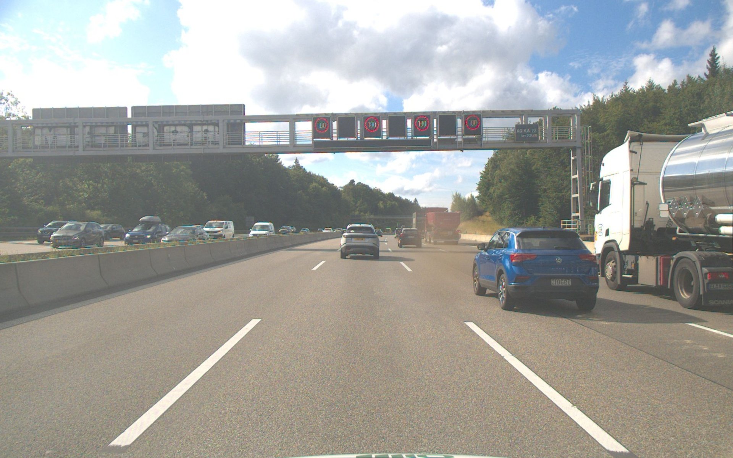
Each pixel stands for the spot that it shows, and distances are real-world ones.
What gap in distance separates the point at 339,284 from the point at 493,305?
5.54 m

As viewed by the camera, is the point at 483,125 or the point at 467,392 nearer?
the point at 467,392

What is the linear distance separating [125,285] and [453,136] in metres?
34.7

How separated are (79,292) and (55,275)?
0.73 meters

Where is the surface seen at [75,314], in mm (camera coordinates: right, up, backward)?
(-5097, -1453, -10570)

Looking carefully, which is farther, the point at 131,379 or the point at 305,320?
the point at 305,320

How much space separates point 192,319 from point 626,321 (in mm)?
7256

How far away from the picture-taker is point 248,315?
1046 cm

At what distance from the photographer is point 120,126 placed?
4862cm

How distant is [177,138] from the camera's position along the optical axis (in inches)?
1883

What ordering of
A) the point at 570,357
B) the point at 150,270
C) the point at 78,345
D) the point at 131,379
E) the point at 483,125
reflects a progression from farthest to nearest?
1. the point at 483,125
2. the point at 150,270
3. the point at 78,345
4. the point at 570,357
5. the point at 131,379

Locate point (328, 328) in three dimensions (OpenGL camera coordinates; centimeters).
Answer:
(-67, -149, -933)

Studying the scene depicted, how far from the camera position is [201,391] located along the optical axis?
577 centimetres

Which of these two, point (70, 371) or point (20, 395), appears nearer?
point (20, 395)

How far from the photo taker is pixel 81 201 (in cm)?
7383

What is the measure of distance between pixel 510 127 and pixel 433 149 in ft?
20.4

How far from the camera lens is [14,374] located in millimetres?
6286

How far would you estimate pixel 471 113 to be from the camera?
4652 cm

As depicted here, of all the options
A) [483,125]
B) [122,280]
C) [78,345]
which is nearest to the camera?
[78,345]

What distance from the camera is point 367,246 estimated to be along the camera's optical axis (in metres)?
28.4

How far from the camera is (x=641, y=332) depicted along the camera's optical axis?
30.5ft

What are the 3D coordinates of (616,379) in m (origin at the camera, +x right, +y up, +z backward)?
(2.53, -1.52, -6.37)

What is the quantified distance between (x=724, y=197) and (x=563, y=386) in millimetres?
7615
